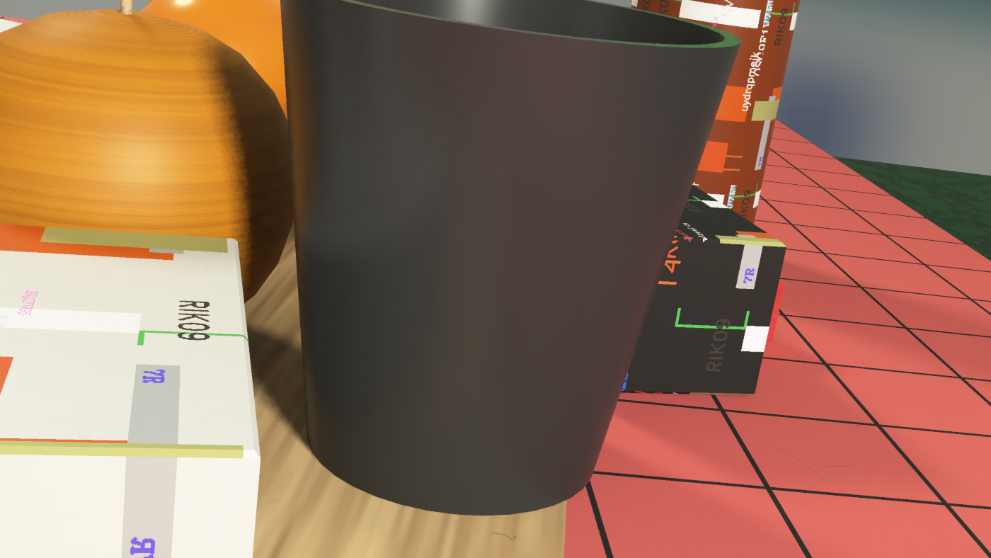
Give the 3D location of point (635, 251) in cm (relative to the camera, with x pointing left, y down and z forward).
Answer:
(-2.4, -0.5, 21.3)

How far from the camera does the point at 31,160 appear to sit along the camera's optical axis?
236 millimetres

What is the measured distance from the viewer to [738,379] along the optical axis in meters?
0.299

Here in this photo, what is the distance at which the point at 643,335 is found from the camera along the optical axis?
288mm

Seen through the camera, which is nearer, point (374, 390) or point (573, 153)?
point (573, 153)

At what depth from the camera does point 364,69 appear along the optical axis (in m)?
0.196

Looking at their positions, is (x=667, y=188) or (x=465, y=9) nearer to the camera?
(x=667, y=188)

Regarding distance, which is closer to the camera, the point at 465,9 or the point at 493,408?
the point at 493,408

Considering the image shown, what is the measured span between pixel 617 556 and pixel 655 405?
0.074 m

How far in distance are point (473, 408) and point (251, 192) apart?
0.242 feet

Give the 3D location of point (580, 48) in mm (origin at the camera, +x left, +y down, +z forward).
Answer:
(-13, -36, 188)

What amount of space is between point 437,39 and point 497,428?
0.233ft

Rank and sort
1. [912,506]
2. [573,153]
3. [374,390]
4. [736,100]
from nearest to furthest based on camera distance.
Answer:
[573,153] < [374,390] < [912,506] < [736,100]

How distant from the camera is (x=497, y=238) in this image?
20.1cm

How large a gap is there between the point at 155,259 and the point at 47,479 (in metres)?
0.077

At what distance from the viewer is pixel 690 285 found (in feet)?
0.940

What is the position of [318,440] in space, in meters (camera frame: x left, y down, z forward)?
(0.034, 0.031, 0.235)

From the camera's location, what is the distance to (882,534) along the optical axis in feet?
0.791

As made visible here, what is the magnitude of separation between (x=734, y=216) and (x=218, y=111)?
0.133 m

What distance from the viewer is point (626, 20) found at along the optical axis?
25.7cm

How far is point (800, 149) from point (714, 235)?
1.274ft

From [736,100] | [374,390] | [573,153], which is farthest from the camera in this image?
[736,100]

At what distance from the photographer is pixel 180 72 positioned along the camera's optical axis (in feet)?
0.813
